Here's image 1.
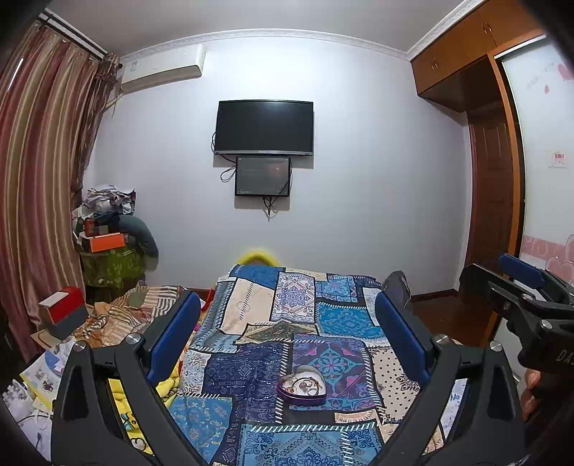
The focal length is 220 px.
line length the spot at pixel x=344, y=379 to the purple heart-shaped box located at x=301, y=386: 0.110m.
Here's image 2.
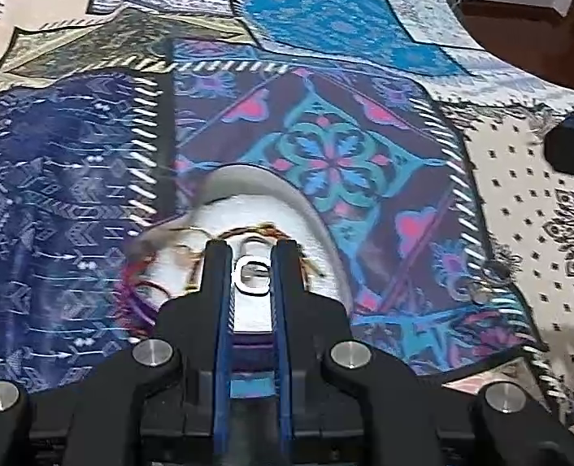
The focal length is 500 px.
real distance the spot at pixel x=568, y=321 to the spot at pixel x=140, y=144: 0.288m.
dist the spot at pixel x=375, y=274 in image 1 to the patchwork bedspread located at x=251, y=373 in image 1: 1.620m.
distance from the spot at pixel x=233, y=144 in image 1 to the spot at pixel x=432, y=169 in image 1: 1.762m.
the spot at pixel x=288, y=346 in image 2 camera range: 0.088m.
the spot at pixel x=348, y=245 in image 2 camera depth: 0.278m.
